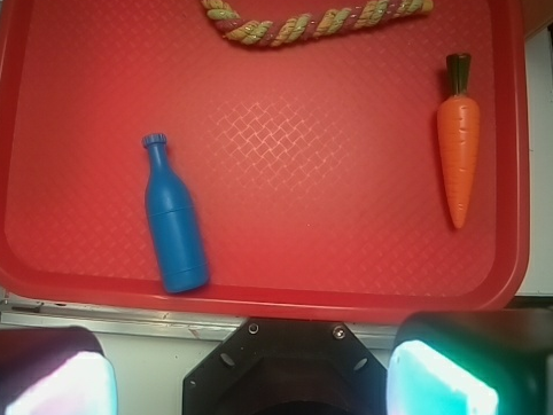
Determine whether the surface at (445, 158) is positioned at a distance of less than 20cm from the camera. no
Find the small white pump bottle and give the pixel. I can't see the small white pump bottle here.
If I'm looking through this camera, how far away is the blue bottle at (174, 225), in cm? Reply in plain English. Roughly 26.4cm.
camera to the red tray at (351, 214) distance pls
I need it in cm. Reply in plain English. 30.1cm.
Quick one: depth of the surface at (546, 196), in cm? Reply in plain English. 32.3cm.
